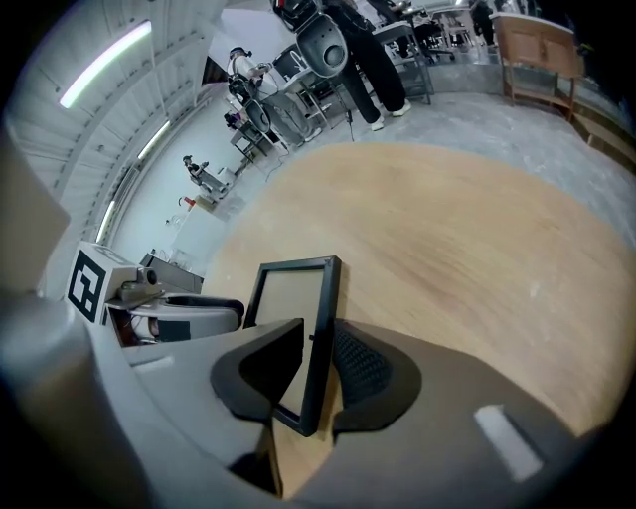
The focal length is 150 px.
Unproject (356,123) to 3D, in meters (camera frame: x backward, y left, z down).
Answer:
(-1.162, -0.352, -1.226)

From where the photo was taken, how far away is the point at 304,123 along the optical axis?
4.632 feet

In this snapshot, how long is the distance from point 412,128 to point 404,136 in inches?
4.34

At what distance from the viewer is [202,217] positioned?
1.693 m

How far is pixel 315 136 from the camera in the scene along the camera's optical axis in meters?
1.536

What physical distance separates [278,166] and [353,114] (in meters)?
1.076

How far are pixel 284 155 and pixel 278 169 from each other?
0.365m

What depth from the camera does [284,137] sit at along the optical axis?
1571 millimetres

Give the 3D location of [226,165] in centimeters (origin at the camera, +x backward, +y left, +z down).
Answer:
(-345.9, 261.8, -240.2)

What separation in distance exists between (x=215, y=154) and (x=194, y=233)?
294.3cm

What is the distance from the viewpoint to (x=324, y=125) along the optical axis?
157.5 centimetres

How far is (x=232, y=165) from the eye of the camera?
3.561 meters

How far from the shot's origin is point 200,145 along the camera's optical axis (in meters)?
2.740

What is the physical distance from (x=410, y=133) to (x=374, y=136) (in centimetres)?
27.8

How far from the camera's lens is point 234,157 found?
11.461 feet

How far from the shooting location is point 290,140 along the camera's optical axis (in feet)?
5.228

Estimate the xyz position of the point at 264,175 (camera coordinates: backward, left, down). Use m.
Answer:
(-1.854, 0.748, -1.037)
